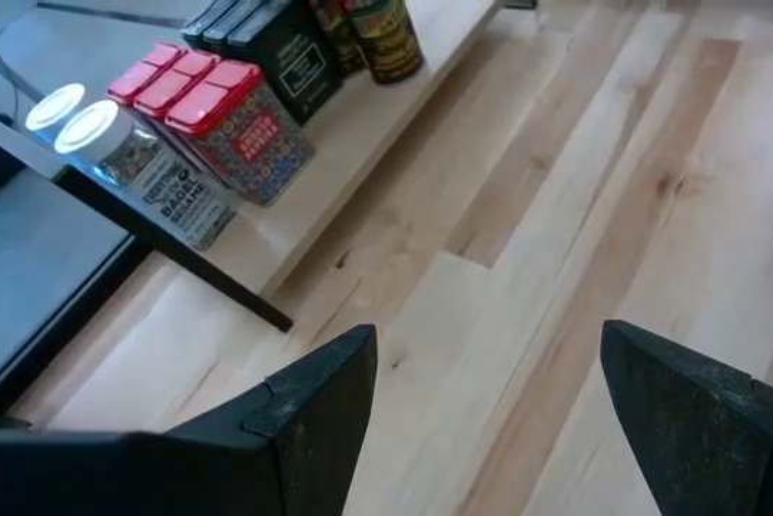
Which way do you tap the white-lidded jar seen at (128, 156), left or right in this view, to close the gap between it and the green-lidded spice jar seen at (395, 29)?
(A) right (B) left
A

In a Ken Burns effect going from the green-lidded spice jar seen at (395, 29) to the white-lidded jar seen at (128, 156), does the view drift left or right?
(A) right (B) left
B

